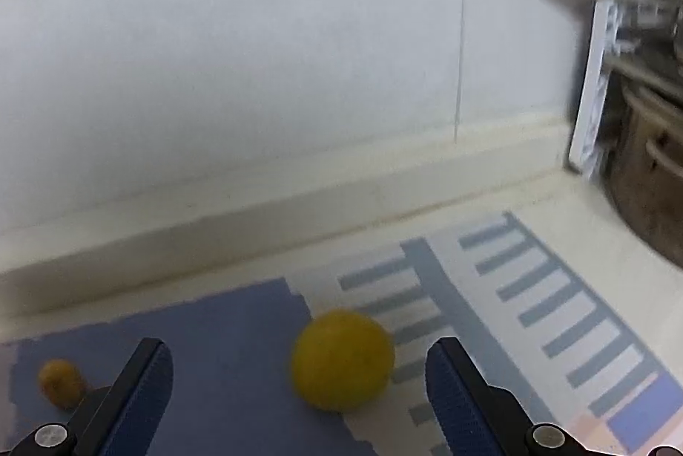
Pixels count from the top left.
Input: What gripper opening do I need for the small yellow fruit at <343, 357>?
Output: 5 centimetres
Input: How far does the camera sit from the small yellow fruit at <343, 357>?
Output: 20 centimetres
